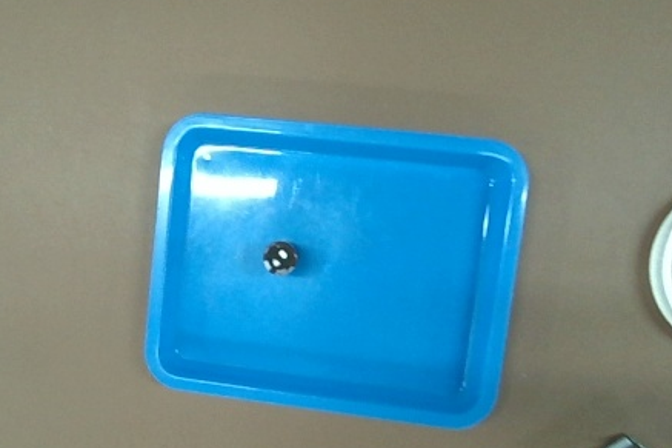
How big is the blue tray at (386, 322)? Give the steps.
Physical size ~ 33.4 cm
Edge pixels: (153, 248), (513, 288)
Size in pixels = sqrt((513 - 153)**2 + (288 - 248)**2) = 362 px
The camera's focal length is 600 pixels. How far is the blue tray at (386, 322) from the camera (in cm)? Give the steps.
Distance = focal length * physical size / size in pixels = 600 * 33.4 / 362 = 55.4 cm
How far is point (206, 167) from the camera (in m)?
0.582
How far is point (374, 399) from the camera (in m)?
0.566
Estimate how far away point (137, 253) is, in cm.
60.0
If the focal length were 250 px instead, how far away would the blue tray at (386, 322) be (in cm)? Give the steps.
Distance = focal length * physical size / size in pixels = 250 * 33.4 / 362 = 23.1 cm
